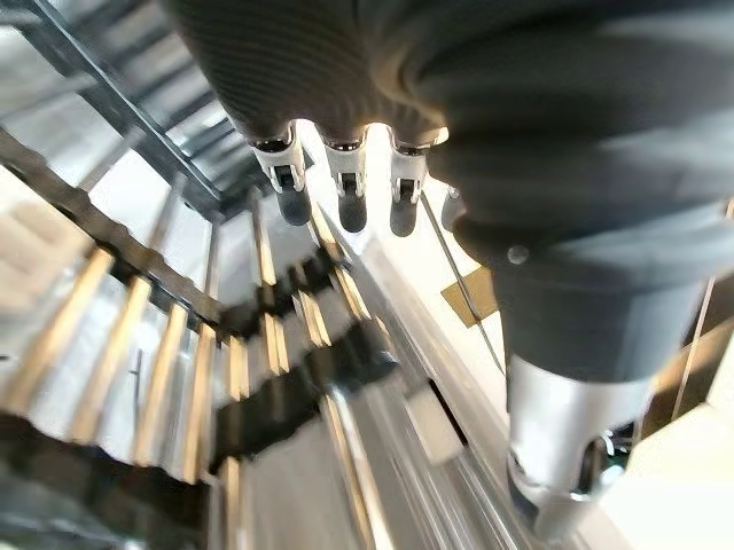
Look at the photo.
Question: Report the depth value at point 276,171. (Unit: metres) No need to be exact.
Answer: 0.15

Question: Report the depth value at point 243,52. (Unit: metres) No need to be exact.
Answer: 0.07

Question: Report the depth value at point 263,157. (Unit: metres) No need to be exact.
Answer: 0.14

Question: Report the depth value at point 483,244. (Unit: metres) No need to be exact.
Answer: 0.06

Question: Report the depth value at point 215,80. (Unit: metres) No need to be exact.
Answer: 0.08

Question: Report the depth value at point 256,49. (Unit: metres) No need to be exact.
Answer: 0.07

